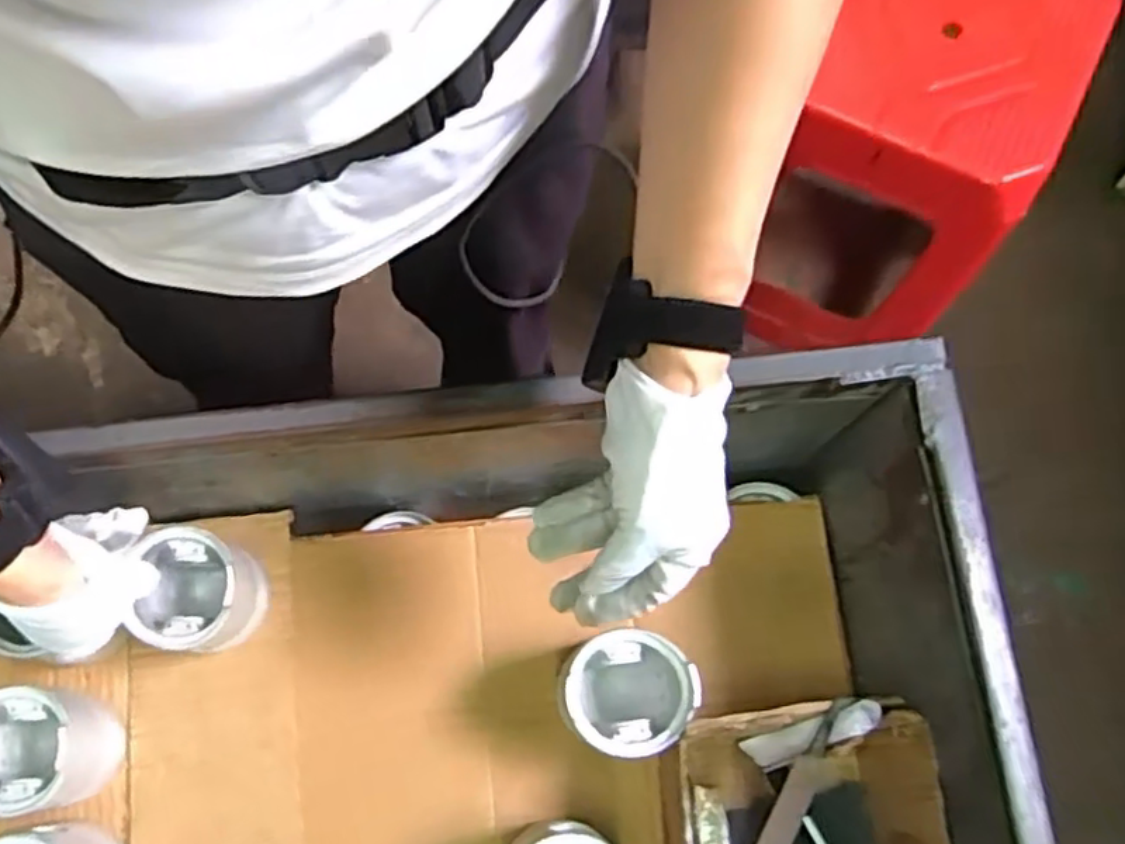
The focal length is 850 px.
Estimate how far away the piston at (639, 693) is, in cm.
59.9
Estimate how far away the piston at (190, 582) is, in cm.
60.4
